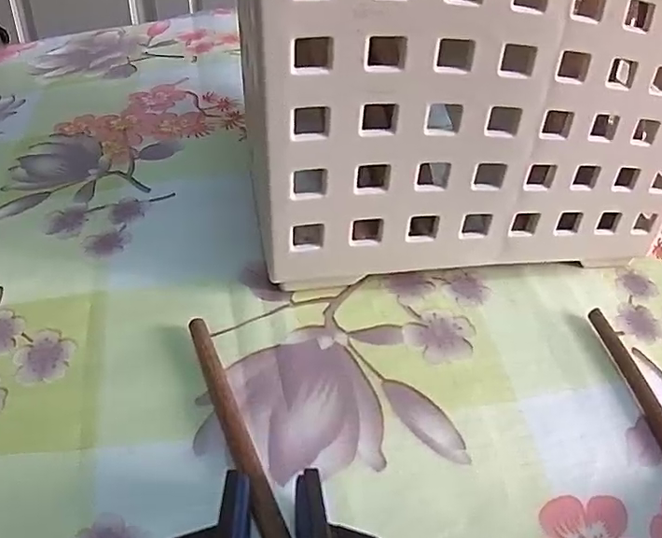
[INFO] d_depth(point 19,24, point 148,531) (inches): 24.7
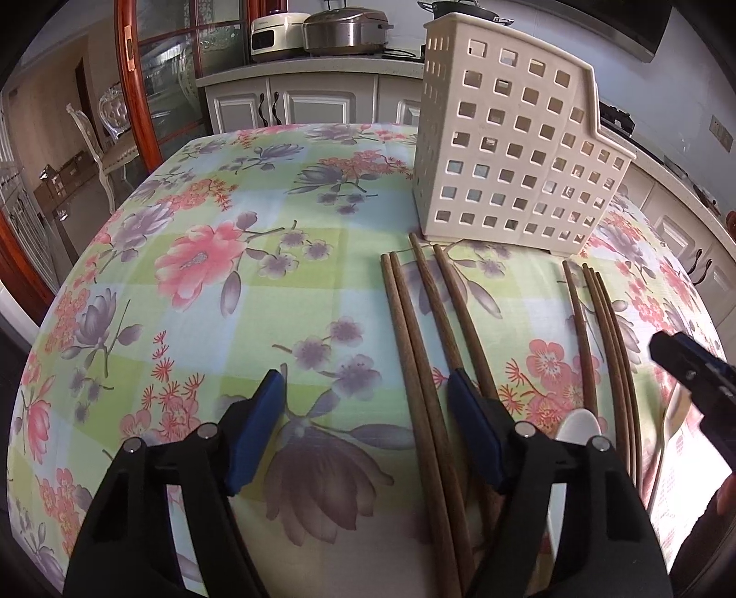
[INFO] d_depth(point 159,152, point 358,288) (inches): 25.9
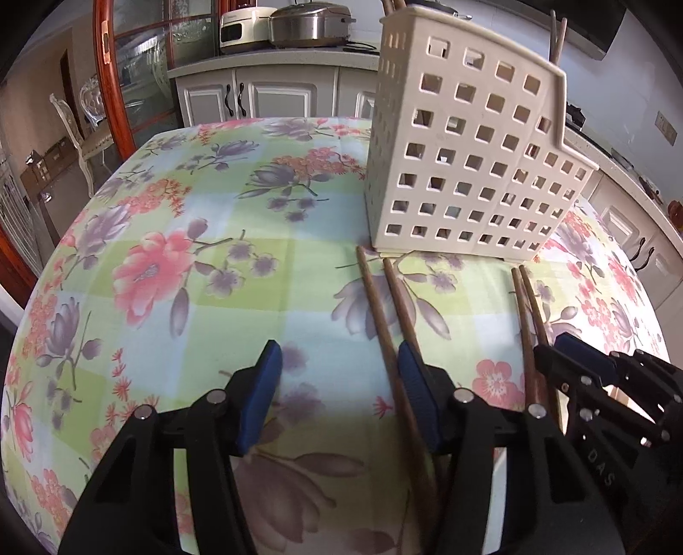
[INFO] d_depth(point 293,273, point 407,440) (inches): 2.2
